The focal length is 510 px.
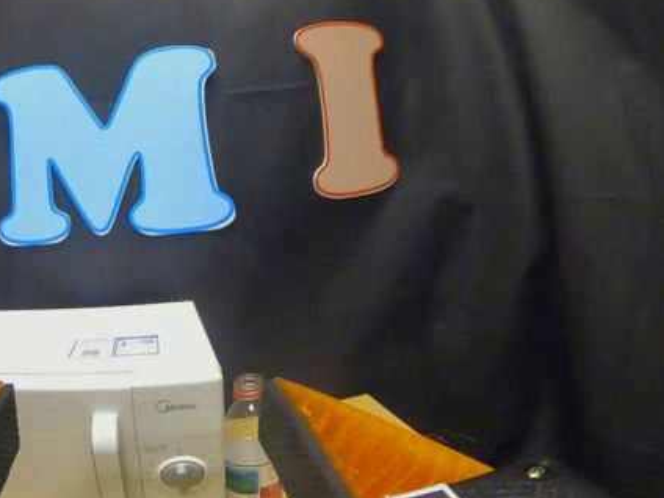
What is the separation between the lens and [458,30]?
0.789 meters

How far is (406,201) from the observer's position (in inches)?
31.32

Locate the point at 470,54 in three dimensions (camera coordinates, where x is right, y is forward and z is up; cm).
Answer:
(25.6, 78.9, 35.1)

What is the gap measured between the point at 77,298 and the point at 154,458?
1.271 feet

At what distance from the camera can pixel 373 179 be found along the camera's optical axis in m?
0.775

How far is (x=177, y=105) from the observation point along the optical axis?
68.3 cm

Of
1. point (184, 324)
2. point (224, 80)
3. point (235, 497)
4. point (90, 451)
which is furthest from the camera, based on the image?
point (224, 80)

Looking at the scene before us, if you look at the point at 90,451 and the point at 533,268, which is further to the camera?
the point at 533,268

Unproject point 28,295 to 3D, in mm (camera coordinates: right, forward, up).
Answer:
(-429, 648, -89)

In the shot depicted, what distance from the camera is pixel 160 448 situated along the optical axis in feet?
1.230

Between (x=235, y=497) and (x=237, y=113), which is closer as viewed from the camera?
(x=235, y=497)

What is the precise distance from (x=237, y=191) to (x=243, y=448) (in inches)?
16.71

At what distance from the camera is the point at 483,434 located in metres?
0.838

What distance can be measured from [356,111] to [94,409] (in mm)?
601

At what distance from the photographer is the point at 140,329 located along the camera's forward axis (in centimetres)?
51.1

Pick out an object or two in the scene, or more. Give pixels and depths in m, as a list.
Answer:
- microwave (46, 433): 0.343 m
- small bottle (249, 472): 0.428 m

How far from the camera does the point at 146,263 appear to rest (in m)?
0.691

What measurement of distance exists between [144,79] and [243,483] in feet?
2.024
